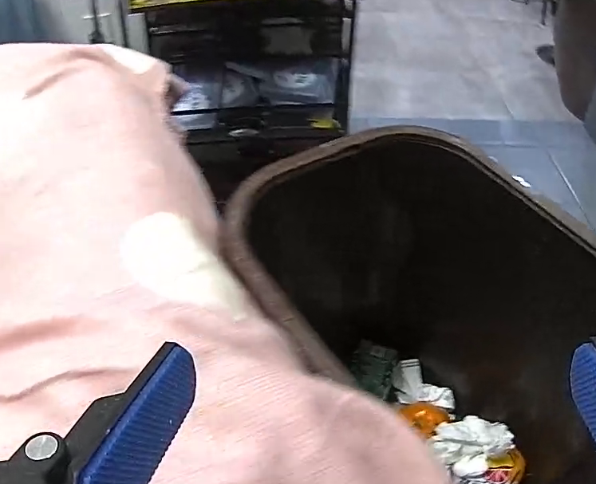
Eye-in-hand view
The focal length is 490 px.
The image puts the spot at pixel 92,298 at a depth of 7.3 inches.
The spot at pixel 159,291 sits 7.6 inches from the camera.
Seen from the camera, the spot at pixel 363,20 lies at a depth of 101.6 inches.
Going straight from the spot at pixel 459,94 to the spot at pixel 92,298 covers 79.2 inches.
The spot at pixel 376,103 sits 74.1 inches from the camera.
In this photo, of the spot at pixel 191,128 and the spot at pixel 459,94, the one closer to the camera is the spot at pixel 191,128.
